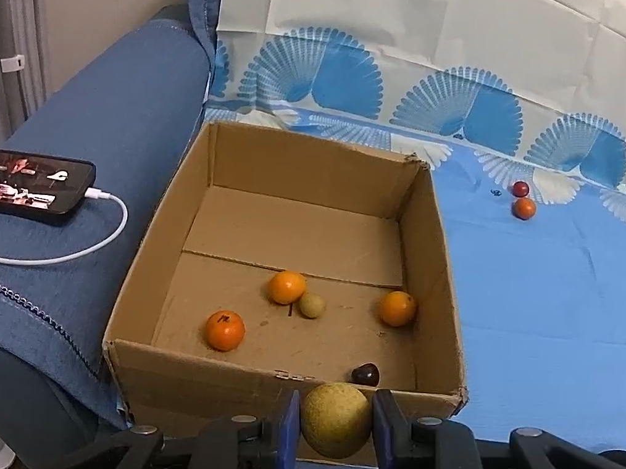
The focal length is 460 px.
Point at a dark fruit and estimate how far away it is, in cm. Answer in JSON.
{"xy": [366, 373], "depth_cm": 43.6}
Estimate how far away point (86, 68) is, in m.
0.539
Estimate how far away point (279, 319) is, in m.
0.486
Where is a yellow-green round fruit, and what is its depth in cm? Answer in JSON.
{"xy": [336, 419], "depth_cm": 12.6}
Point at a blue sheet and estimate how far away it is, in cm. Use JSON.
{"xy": [597, 307], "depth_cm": 64.5}
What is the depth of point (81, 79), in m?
0.505
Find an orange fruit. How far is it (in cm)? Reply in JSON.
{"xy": [523, 208], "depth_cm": 74.7}
